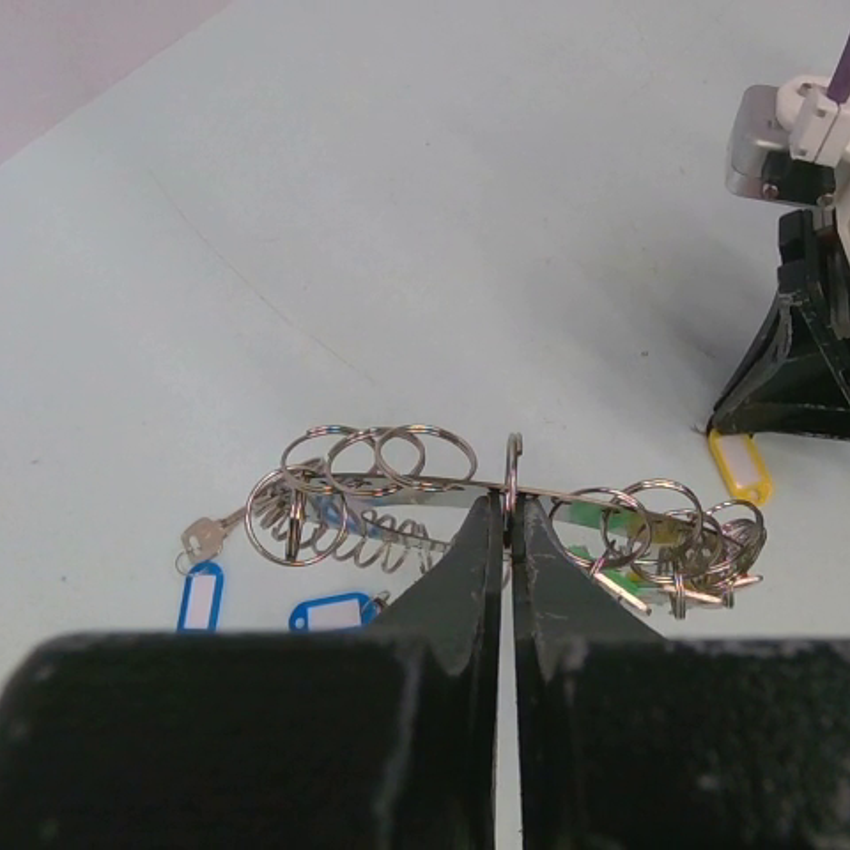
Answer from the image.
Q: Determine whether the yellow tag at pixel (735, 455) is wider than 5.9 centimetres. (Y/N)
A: N
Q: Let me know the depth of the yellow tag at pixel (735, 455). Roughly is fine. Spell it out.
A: thirty-eight centimetres
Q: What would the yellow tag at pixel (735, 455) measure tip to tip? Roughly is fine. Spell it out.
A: four centimetres
